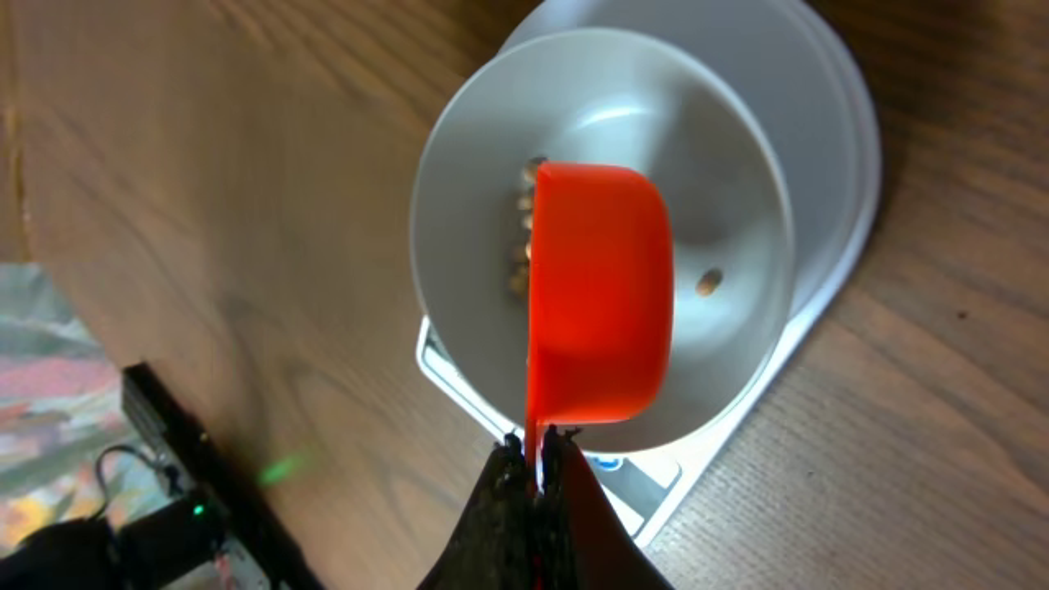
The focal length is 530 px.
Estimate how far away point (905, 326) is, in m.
0.177
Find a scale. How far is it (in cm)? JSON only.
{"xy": [762, 41], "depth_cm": 15.3}
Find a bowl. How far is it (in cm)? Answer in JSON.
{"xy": [595, 97], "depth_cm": 17.3}
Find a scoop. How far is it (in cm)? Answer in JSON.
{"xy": [602, 256], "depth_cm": 10.7}
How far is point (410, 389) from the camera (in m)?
0.328
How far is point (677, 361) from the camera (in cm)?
17.7
